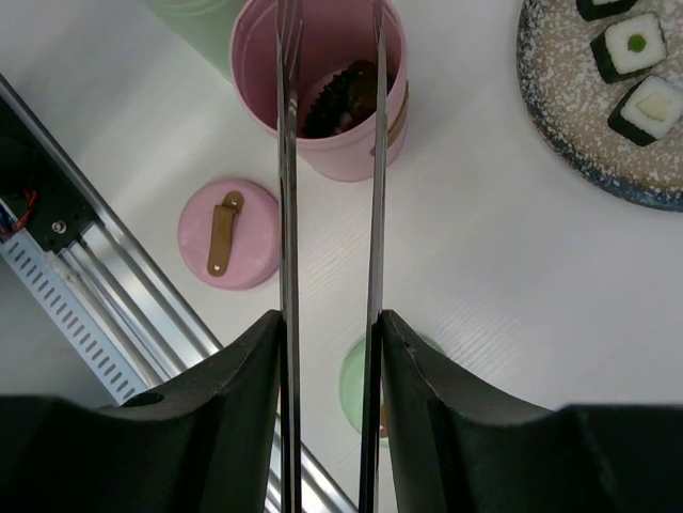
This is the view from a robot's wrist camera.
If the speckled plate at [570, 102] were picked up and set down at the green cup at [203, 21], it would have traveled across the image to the left.
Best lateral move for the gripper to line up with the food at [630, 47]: right.
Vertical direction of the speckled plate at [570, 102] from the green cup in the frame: down
